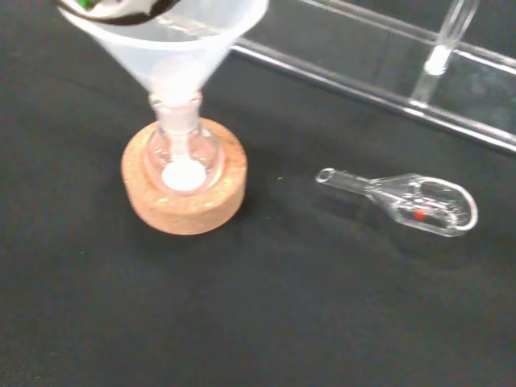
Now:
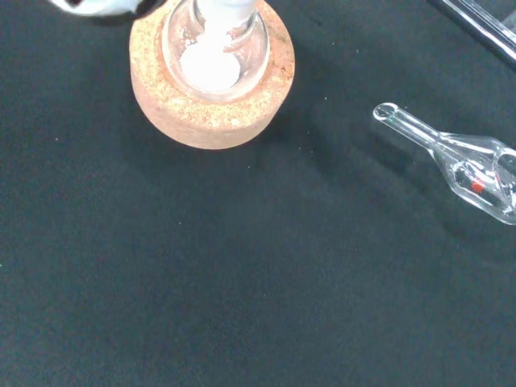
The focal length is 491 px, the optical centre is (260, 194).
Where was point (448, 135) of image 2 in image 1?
[377, 180]
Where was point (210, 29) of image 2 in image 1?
[175, 143]
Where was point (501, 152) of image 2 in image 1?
[421, 181]
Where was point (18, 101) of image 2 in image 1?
[48, 232]
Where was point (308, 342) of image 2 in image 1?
[310, 367]
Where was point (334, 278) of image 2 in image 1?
[320, 310]
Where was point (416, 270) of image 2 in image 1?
[386, 290]
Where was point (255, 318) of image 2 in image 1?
[260, 355]
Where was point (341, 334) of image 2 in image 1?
[336, 354]
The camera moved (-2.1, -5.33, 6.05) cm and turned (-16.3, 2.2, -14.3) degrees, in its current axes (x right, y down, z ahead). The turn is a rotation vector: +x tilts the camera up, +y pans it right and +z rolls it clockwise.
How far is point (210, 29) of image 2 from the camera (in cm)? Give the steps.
In image 1: (175, 143)
Lens distortion: small
Without the rotation = (175, 143) rotated by (16.3, -2.2, 14.3) degrees = (183, -31)
Parallax in y = -31 - 29 = -60 px
Pixels from centre = -31 - 194 = -225 px
Depth = (focal length * move down - pixels from centre * move ahead) / parallax = (491 * (-5.33) - (-225) * 6.05) / (-60) = (-2617.03 - (-1361.25)) / (-60) = -1255.78 / (-60) = 20.9 cm
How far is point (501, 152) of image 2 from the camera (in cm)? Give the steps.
In image 1: (421, 181)
Lens distortion: small
Without the rotation = (421, 181) rotated by (16.3, -2.2, 14.3) degrees = (422, 79)
Parallax in x = 422 - 501 = -79 px
Pixels from centre = 422 - 260 = 162 px
Depth = (focal length * move right - pixels from centre * move ahead) / parallax = (491 * (-2.1) - 162 * 6.05) / (-79) = (-1031.1 - 980.1) / (-79) = -2011.2 / (-79) = 25.5 cm
